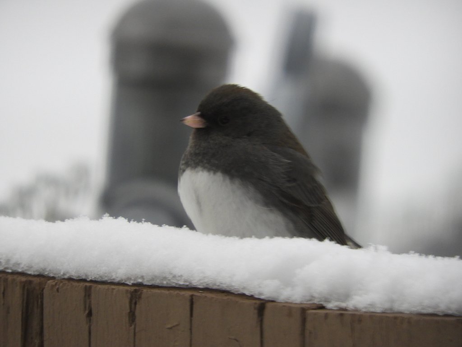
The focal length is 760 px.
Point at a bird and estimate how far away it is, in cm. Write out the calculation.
Pixel: (251, 173)
Endpoints: (193, 114), (351, 246)
Size in pixels = √((351 − 193)² + (246 − 114)²) = 206 px
Real size ≈ 10.0 cm
Depth = focal length × real size ÷ size in pixels = 760 × 10.0 ÷ 206 = 36.9 cm
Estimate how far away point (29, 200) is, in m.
0.50
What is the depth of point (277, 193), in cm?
36.8
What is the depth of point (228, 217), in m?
0.35
